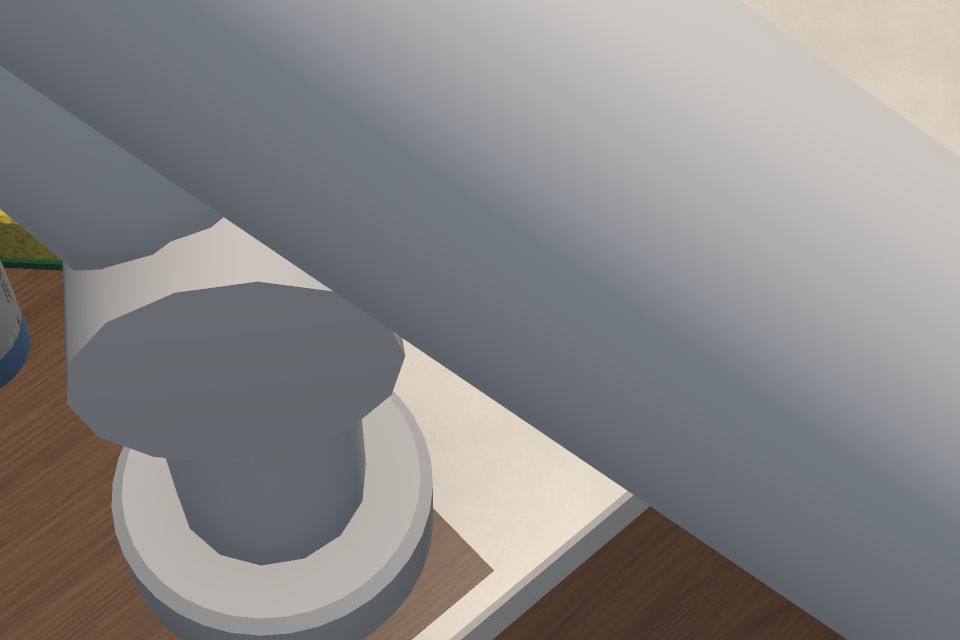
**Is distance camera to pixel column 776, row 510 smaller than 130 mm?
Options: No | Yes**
No

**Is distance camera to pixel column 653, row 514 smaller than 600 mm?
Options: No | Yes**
No

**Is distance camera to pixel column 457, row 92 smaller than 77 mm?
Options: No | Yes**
No

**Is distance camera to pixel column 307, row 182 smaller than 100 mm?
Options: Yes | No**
No

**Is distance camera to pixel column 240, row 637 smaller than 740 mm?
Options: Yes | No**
Yes

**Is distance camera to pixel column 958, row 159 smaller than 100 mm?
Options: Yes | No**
No

